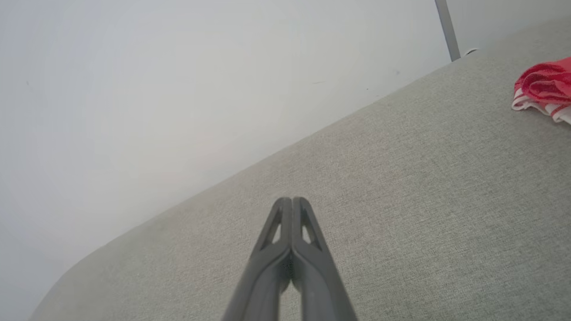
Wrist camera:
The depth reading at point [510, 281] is 6 inches.
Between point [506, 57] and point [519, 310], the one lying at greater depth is point [506, 57].
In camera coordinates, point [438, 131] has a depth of 11 inches.
